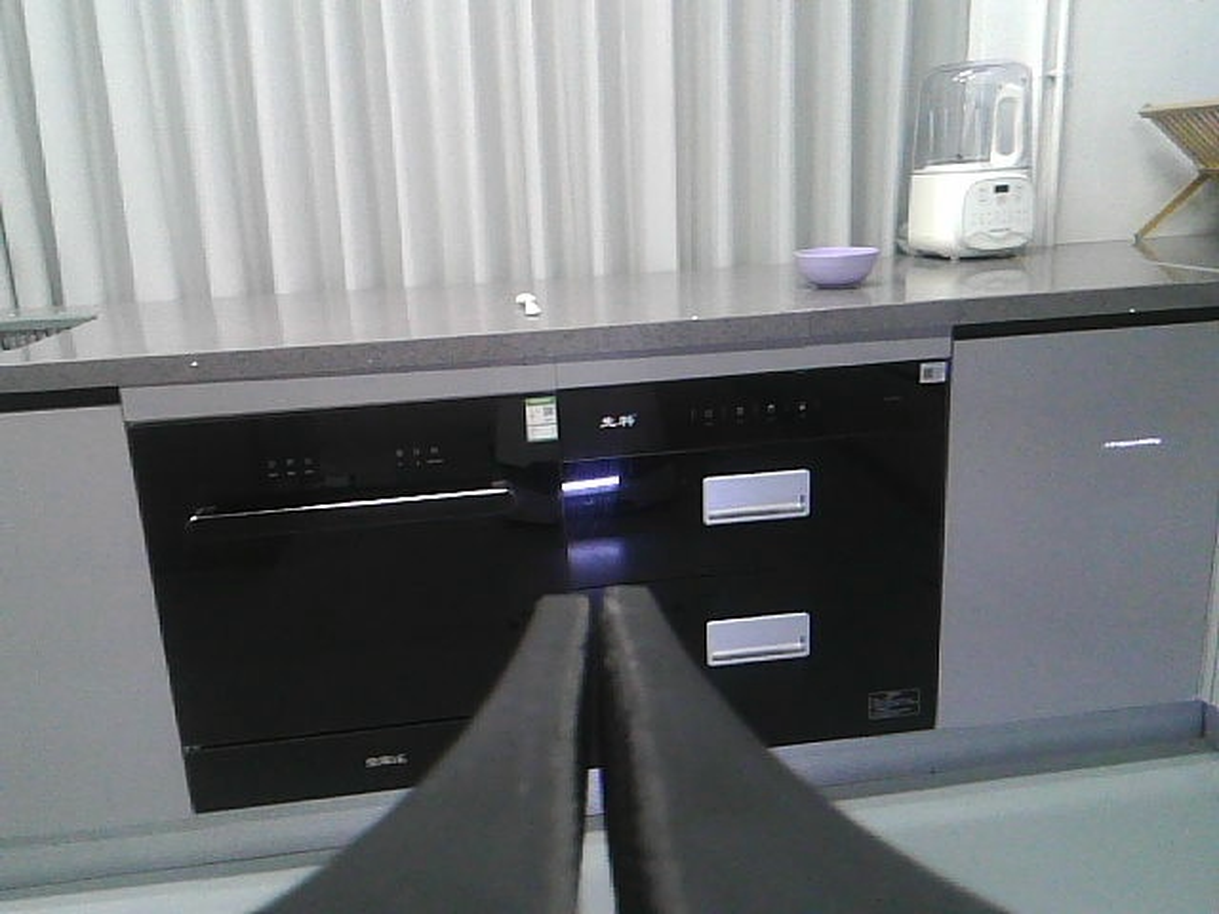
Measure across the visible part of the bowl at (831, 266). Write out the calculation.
Physical size ~ 11.1 cm
Endpoints: (799, 266), (871, 266)
Apparent size = 871 - 799 = 72 px
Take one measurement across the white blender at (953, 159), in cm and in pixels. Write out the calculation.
Physical size ~ 21.8 cm
Endpoints: (913, 159), (1029, 159)
Apparent size = 1029 - 913 = 116 px
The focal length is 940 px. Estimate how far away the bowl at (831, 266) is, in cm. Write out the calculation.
Distance = focal length * physical size / apparent size = 940 * 11.1 / 72 = 144.9 cm
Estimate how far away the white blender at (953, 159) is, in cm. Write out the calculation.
Distance = focal length * physical size / apparent size = 940 * 21.8 / 116 = 176.7 cm
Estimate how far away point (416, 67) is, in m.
1.814
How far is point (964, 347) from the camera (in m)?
1.381
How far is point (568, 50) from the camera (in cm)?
183.7
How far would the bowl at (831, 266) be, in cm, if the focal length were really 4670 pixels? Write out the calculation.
Distance = focal length * physical size / apparent size = 4670 * 11.1 / 72 = 720.0 cm
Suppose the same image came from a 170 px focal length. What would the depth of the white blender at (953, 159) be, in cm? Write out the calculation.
Distance = focal length * physical size / apparent size = 170 * 21.8 / 116 = 31.9 cm
